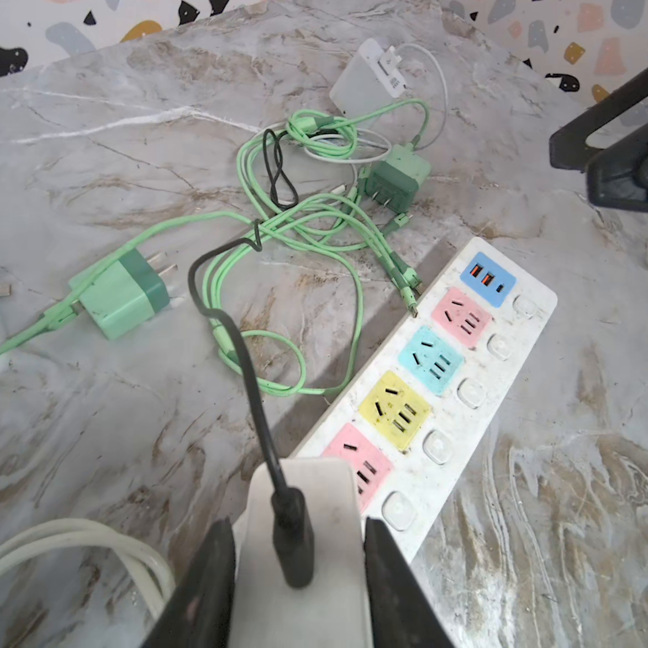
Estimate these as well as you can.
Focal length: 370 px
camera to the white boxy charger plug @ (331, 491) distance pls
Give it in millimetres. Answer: 105 mm
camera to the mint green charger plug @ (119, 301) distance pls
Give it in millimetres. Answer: 225 mm
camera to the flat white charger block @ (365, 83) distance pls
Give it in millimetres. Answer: 330 mm
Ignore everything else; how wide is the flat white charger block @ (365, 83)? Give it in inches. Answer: 2.2 in
